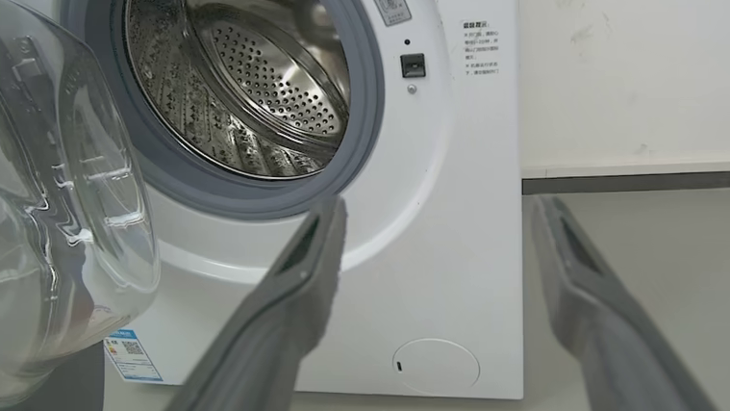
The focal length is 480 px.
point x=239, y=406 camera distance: 72 mm
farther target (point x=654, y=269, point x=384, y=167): Point x=654, y=269
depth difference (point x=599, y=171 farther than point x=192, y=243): 404 mm
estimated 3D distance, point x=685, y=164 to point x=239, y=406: 1154 mm
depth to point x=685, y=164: 965 mm
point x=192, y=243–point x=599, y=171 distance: 855 mm
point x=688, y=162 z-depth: 964 mm
